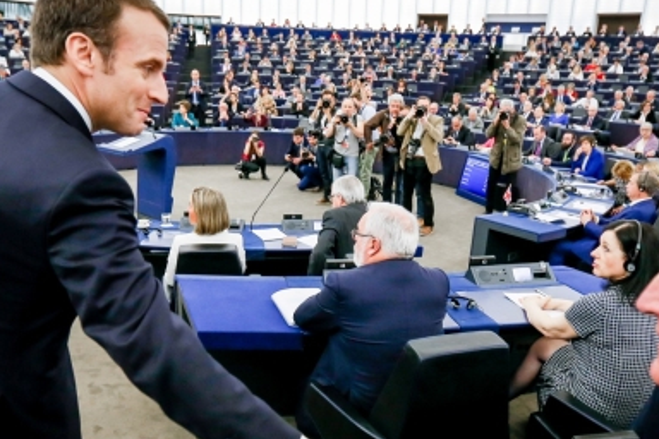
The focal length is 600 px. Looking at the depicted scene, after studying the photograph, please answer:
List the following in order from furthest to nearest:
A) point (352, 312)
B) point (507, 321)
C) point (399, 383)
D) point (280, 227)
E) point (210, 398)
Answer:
1. point (280, 227)
2. point (507, 321)
3. point (352, 312)
4. point (399, 383)
5. point (210, 398)

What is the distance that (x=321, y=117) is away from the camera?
938 centimetres

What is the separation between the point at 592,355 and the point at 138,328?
1.96 m

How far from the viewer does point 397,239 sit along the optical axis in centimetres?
225

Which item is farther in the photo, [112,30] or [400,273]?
[400,273]

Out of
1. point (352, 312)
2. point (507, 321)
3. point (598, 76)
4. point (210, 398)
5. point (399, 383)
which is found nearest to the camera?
point (210, 398)

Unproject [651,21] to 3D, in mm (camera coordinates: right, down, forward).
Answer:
(10021, -6131, 19428)

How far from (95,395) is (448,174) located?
7.43 meters

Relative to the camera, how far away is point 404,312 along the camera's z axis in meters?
2.20

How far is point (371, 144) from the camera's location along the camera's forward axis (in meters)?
7.25

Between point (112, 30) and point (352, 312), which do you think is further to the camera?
point (352, 312)

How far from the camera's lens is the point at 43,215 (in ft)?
3.32

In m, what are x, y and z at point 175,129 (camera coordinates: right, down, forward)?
(-2.66, -1.55, 10.60)

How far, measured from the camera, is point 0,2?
19699 mm

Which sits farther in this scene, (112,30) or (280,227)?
(280,227)

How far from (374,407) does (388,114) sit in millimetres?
5507

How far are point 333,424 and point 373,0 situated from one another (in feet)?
75.1

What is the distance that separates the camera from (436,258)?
5.99 m

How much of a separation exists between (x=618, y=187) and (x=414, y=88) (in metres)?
9.31

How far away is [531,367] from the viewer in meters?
2.94

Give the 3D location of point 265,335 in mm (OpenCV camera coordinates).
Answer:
(-257, 463, 2380)

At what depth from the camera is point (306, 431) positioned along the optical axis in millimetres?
2566

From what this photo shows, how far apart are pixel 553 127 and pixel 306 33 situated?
12.6m
